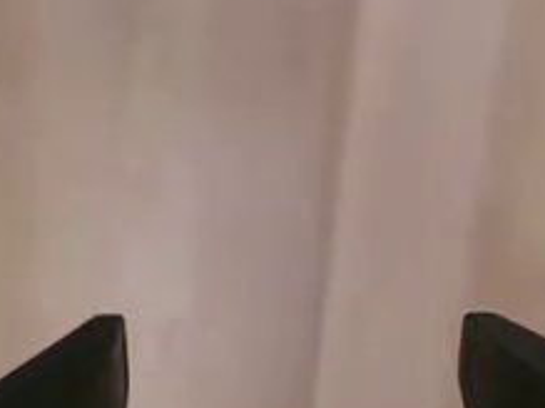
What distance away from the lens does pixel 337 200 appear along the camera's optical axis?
26.0 cm

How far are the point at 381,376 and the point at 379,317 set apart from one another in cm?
2.3

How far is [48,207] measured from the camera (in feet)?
0.807

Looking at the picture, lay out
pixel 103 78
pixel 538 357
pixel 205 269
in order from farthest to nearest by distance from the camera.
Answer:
pixel 205 269 > pixel 103 78 > pixel 538 357

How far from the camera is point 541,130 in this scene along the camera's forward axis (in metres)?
0.263

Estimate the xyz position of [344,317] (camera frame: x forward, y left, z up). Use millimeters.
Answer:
(272, -24, -38)

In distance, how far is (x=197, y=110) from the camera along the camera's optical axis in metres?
0.245

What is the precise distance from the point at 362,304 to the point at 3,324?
11.8cm

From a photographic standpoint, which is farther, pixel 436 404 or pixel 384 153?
pixel 436 404

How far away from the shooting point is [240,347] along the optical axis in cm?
26.9

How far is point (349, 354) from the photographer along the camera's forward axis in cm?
27.7

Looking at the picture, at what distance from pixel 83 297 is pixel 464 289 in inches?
5.00

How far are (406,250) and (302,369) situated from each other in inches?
2.12

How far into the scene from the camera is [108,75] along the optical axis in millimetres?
238

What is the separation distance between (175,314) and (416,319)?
82 millimetres

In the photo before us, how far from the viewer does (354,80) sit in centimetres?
24.9

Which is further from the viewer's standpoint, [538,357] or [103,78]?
[103,78]

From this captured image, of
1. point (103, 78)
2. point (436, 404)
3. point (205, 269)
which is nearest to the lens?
point (103, 78)

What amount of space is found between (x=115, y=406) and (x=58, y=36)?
6.34 inches

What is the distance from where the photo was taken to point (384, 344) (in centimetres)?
27.8

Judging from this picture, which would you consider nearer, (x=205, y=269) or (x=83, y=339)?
(x=83, y=339)

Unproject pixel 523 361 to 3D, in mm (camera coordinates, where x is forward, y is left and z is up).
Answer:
(89, -27, -17)

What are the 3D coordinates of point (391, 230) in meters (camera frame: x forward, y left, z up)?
(0.266, -0.039, -0.009)
